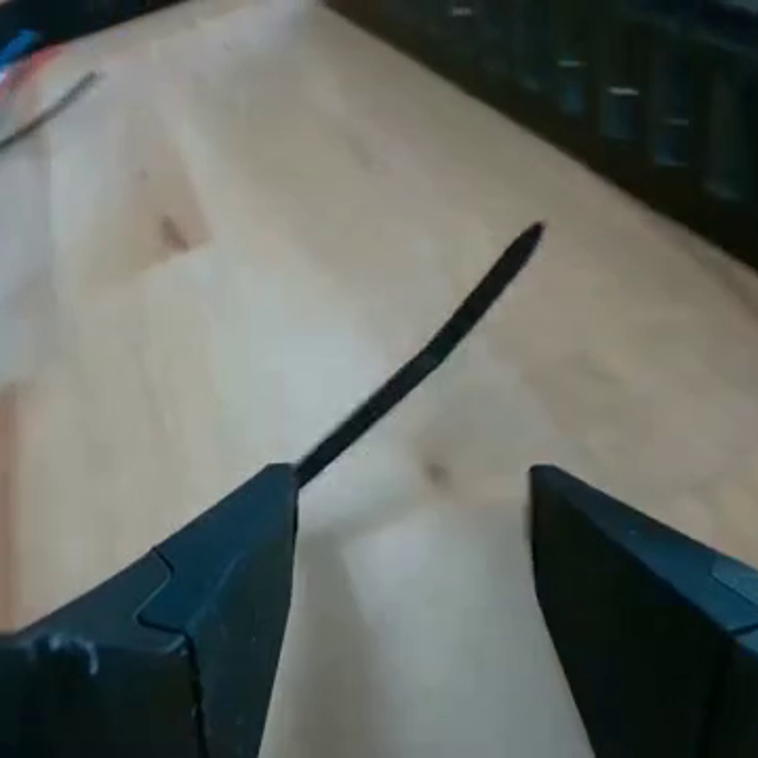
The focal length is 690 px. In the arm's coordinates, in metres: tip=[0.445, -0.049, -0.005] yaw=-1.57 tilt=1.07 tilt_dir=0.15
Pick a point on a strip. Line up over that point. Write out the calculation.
Strip: at (373, 411)
Going straight down, the gripper lands at: (429, 526)
Offset right in the image ~ -0.009 m
Offset up in the image ~ 0.025 m
Image right, in the arm's axes = (cos(yaw), sin(yaw)) = (cos(-1.57), sin(-1.57)) = (0.001, -1.000)
Image up, in the arm's axes = (-sin(yaw), cos(yaw)) = (1.000, 0.001)
Move = offset right * image right + offset up * image up = -0.009 * (0.001, -1.000) + 0.025 * (1.000, 0.001) = (0.025, 0.009) m
Goal = tip + move = (0.445, -0.049) + (0.025, 0.009) = (0.470, -0.040) m
Length of the move = sqrt(0.025**2 + 0.009**2) = 0.027 m
Lined up already (within 0.02 m)? 0.027 >= 0.02, so no
